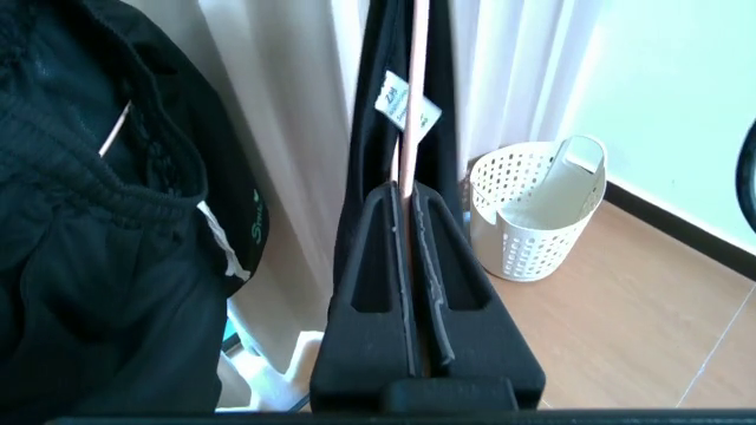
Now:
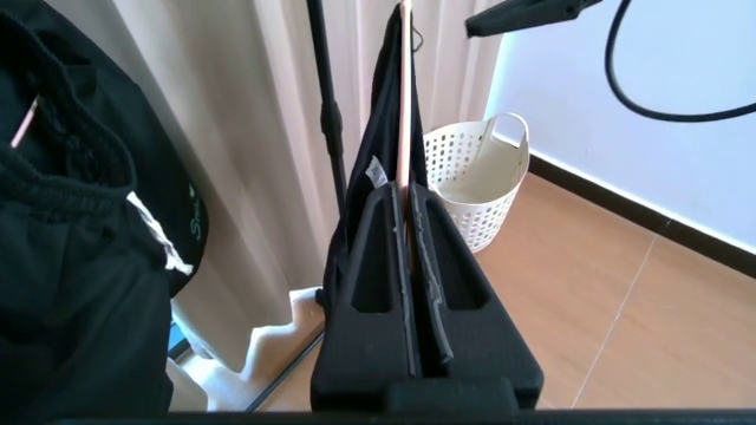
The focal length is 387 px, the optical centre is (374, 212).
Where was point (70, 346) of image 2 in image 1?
[133, 345]
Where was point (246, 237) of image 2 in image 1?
[303, 244]
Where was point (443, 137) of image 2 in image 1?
[510, 156]
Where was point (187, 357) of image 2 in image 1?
[237, 351]
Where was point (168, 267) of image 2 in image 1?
[228, 272]
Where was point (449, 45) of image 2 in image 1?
[526, 62]
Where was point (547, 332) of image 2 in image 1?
[611, 377]
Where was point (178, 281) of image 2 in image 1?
[236, 283]
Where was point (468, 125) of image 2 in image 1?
[538, 145]
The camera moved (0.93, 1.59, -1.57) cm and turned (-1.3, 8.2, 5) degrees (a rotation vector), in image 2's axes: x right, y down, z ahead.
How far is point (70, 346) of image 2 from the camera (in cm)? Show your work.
Same point in image 1: (133, 345)
Lens distortion: small
Corrected for the turn = (133, 345) rotated by (1.3, -8.2, -5) degrees = (65, 374)
Shift in y = 374 - 346 = 28 px
Pixels from centre = 374 - 212 = 162 px
Depth = (focal length * move down - pixels from centre * move ahead) / shift = (387 * 1.59 - 162 * (-1.57)) / 28 = (615.33 - (-254.34)) / 28 = 869.67 / 28 = 31.1 cm
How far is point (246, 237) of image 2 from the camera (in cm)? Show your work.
Same point in image 1: (303, 244)
Lens distortion: small
Corrected for the turn = (303, 244) rotated by (1.3, -8.2, -5) degrees = (247, 245)
Shift in y = 245 - 237 = 8 px, too small to triangulate
Estimated depth: about 85.8 cm
